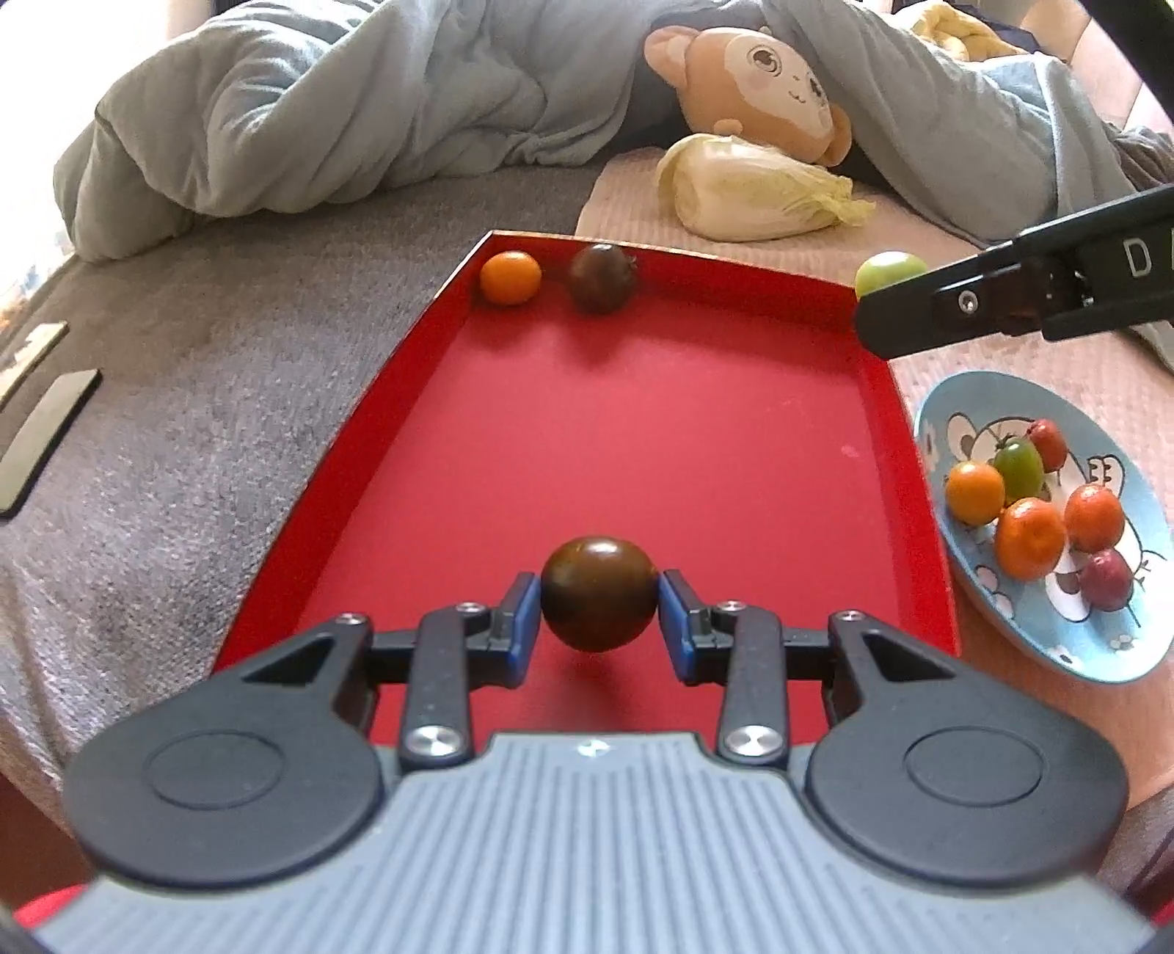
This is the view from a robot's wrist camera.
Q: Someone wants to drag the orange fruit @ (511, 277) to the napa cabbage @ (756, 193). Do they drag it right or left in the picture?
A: Right
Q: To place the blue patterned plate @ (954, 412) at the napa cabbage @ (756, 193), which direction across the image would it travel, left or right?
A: Left
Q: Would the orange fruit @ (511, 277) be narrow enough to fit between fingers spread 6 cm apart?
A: Yes
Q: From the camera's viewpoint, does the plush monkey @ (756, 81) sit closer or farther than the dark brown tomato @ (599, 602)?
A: Farther
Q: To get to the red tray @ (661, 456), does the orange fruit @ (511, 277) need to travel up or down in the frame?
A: Down
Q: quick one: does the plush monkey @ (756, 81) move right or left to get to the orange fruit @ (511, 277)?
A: Left
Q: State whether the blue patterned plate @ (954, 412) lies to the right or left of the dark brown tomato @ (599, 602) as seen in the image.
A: Right
